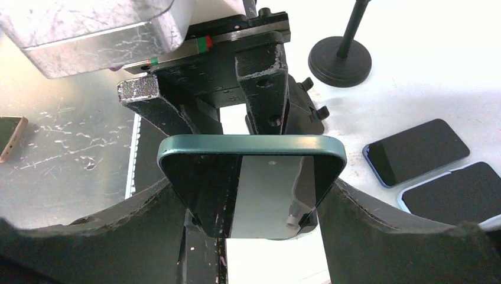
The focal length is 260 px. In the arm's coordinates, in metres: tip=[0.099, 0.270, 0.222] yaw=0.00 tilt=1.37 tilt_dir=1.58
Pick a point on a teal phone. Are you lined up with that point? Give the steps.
Teal phone: at (253, 180)
Spot straight below the gripper: (257, 230)
Error right in the image ≈ 0.003 m
Error up in the image ≈ -0.020 m (as if seen from straight overhead; perspective puts the point's pixel above the landing spot)
Image right, in the arm's axes = (cos(yaw), sin(yaw)) = (cos(0.00), sin(0.00)) = (1.000, 0.000)
Image up, in the arm's axes = (-sin(yaw), cos(yaw)) = (0.000, 1.000)
Move = error right · image right + error up · image up = 0.003 · (1.000, 0.000) + (-0.020) · (0.000, 1.000) = (0.003, -0.020) m
Goal = tip + move = (0.099, 0.270) + (0.003, -0.020) = (0.102, 0.250) m
Distance to move = √(0.003² + (-0.020)²) = 0.02022 m
Lined up (within 0.02 m)? 0.02022 ≥ 0.02, so no
